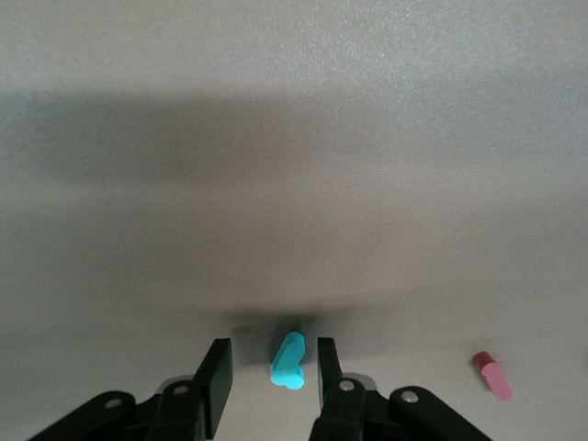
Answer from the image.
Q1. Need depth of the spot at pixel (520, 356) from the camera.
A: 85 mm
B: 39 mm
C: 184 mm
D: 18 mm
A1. C

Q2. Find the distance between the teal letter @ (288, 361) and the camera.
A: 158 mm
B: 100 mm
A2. A

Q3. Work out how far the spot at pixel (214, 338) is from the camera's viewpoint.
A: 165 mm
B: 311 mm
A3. A

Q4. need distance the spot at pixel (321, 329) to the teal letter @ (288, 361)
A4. 21 mm

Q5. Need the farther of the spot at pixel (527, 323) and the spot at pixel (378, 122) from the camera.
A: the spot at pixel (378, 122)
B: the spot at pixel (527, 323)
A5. B

